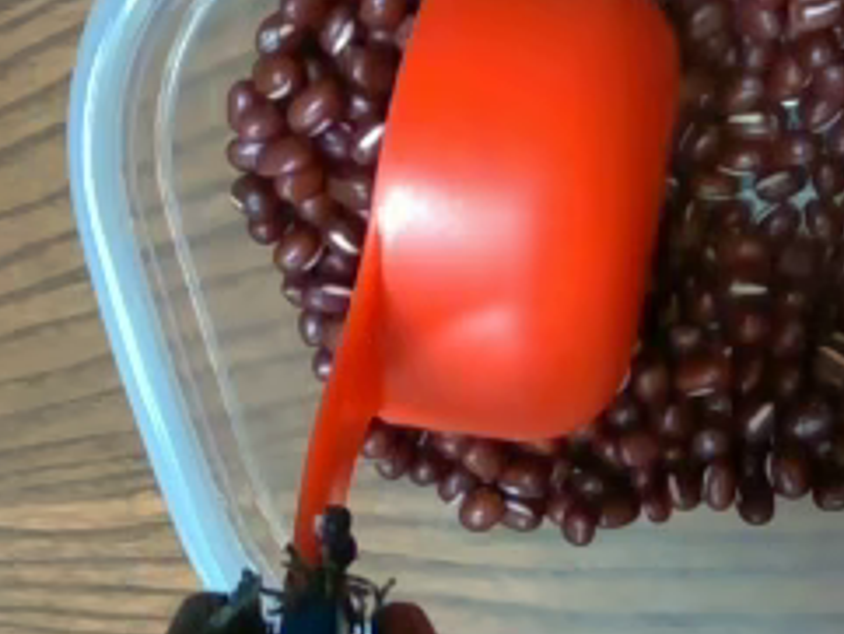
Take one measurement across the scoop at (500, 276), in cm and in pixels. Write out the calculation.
Actual size ≈ 3.4 cm
Edge pixels: (364, 243), (640, 310)
Size in pixels = √((640 - 364)² + (310 - 243)²) = 284 px
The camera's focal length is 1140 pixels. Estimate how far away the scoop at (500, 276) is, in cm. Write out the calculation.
Depth = focal length × actual size / size in pixels = 1140 × 3.4 / 284 = 13.6 cm
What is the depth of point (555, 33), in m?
0.131
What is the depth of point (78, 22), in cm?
22.4
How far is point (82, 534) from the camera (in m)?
0.258
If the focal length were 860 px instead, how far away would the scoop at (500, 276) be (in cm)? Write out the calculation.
Depth = focal length × actual size / size in pixels = 860 × 3.4 / 284 = 10.3 cm
